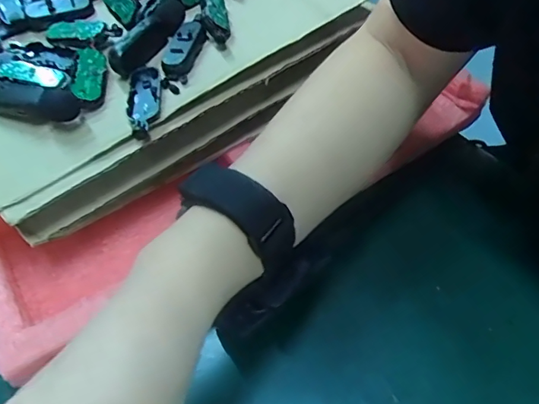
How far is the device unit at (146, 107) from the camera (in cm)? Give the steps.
Edges: (146, 66), (142, 140)
Real span ≈ 4.4 cm
Apparent span = sqrt((146 - 142)^2 + (140 - 66)^2) = 74 px
Focal length ≈ 480 px
Depth = focal length * real span / apparent span = 480 * 4.4 / 74 = 28.5 cm
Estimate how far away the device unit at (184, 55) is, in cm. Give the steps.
Edges: (197, 20), (169, 80)
Real span ≈ 4.3 cm
Apparent span = sqrt((197 - 169)^2 + (80 - 20)^2) = 66 px
Depth = focal length * real span / apparent span = 480 * 4.3 / 66 = 31.3 cm
